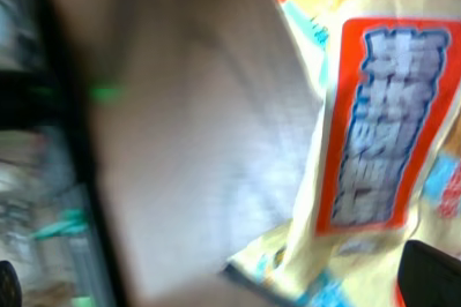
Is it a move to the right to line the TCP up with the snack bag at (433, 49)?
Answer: yes
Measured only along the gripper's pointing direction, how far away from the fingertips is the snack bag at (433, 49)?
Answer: approx. 56 mm
